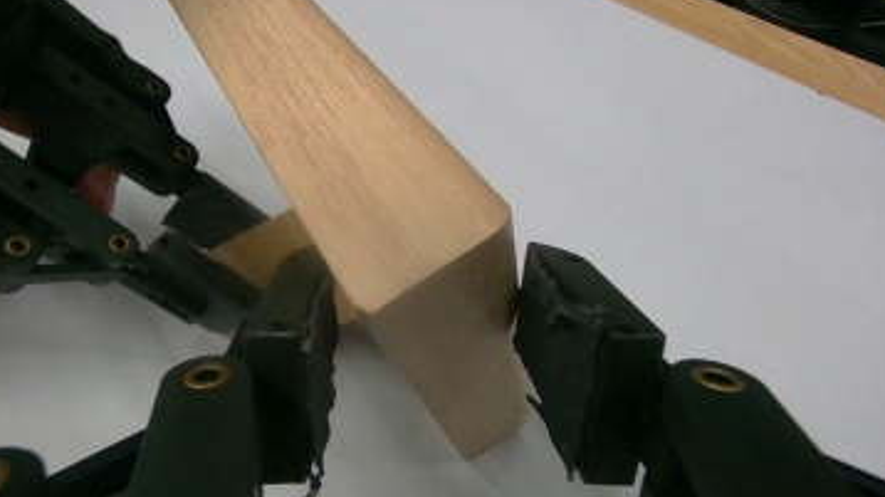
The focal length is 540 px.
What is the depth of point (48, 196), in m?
0.135
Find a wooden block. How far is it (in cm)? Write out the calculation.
Location: (404, 213)
Endpoints: (305, 227), (442, 138)
Apparent size = sqrt((442 - 305)**2 + (227 - 138)**2) = 163 px
Physical size ~ 2.7 cm
Distance from the camera = focal length * physical size / apparent size = 540 * 2.7 / 163 = 8.9 cm
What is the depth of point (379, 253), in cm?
8.2
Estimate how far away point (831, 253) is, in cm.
22.8
